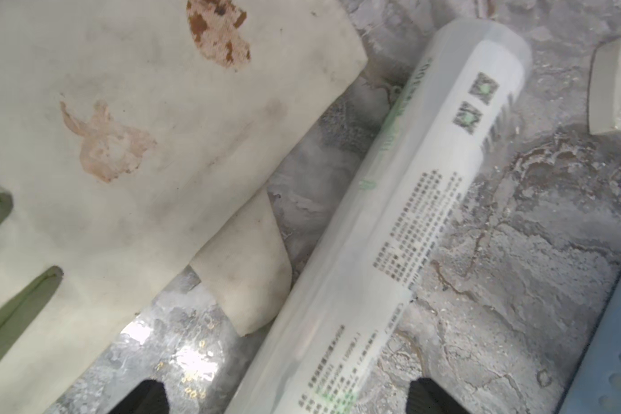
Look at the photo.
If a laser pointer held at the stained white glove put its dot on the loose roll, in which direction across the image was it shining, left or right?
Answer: right
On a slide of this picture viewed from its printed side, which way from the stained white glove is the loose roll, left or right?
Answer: right
